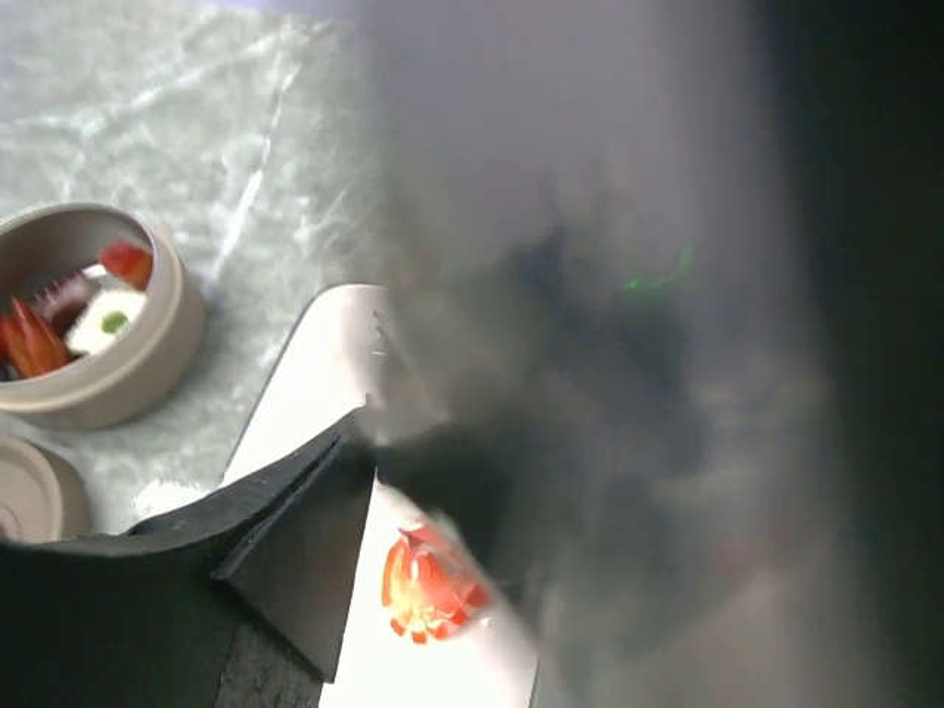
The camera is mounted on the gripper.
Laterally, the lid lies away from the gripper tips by 203 millimetres left.
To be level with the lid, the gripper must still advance 36 millimetres.
